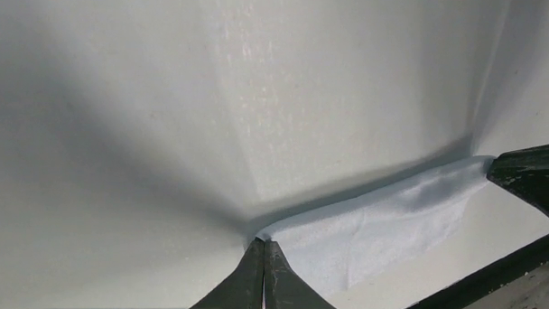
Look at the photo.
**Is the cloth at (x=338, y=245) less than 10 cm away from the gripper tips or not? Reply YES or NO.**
YES

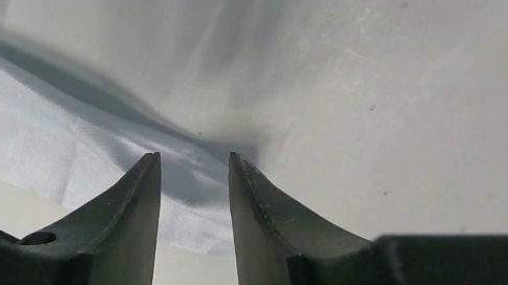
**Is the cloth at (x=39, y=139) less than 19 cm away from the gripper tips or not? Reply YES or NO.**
YES

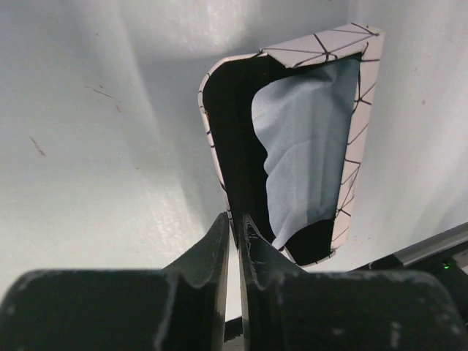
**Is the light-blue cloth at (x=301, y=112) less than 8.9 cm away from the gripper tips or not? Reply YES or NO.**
YES

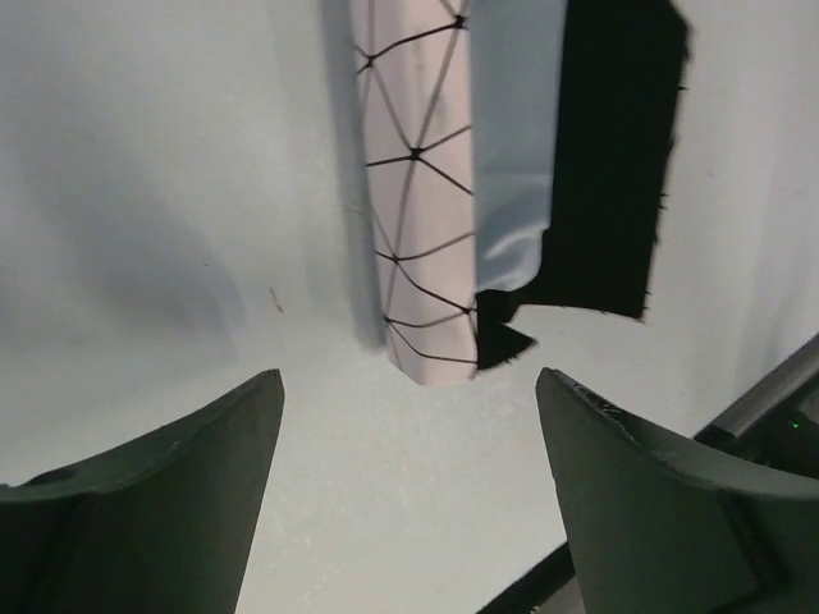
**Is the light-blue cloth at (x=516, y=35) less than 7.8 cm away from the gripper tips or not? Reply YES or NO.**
NO

